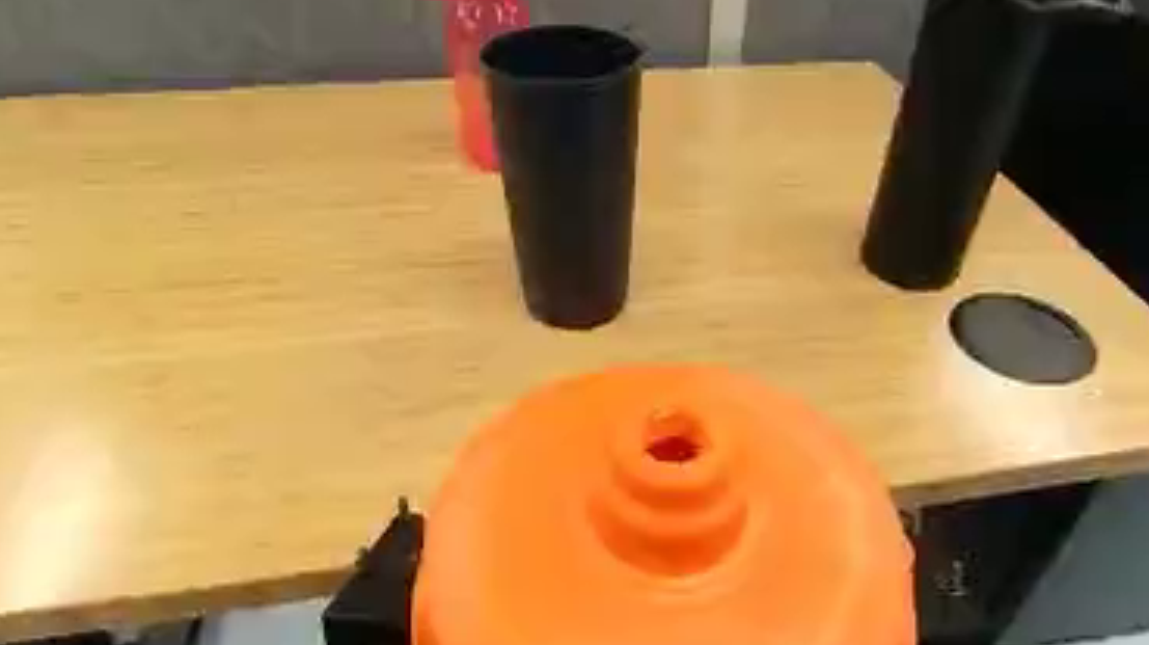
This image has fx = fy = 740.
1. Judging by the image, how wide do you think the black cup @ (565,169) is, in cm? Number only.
7.7
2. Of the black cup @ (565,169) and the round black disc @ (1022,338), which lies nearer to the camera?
black cup
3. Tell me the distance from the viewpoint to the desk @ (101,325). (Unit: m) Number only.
0.475
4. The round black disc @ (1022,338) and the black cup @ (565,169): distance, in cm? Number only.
32.0
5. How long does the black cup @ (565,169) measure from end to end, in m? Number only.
0.177
